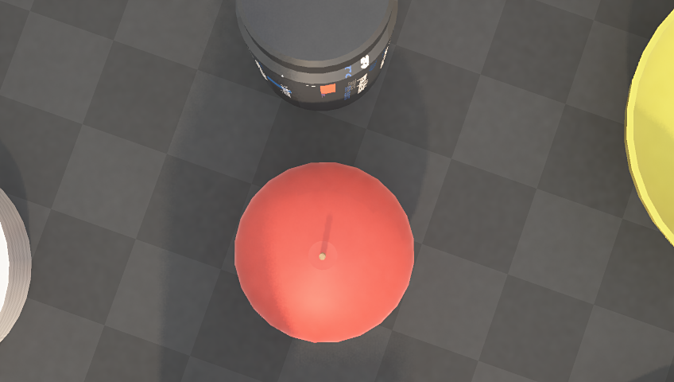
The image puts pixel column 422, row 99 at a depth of 354 millimeters.
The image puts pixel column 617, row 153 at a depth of 353 millimeters.
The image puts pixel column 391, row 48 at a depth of 355 millimeters.
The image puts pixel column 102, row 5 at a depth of 356 millimeters.
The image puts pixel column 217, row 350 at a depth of 348 millimeters.
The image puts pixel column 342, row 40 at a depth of 259 millimeters.
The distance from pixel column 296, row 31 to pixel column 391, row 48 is 106 millimeters.
